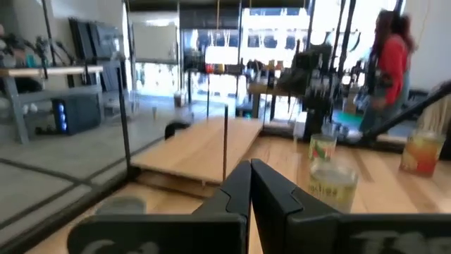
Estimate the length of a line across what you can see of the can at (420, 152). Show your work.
Physical size ≈ 10.5 cm
Endpoints: (414, 173), (428, 131)
Size in pixels = √((428 − 414)² + (173 − 131)²) = 44 px
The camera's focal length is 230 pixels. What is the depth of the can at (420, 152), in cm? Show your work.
Depth = focal length × physical size ÷ size in pixels = 230 × 10.5 ÷ 44 = 54.9 cm
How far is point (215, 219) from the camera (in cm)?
3.5
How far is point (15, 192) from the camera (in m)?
1.825
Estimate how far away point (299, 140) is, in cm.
74.9
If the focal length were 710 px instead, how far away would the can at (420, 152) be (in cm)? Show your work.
Depth = focal length × physical size ÷ size in pixels = 710 × 10.5 ÷ 44 = 169.4 cm
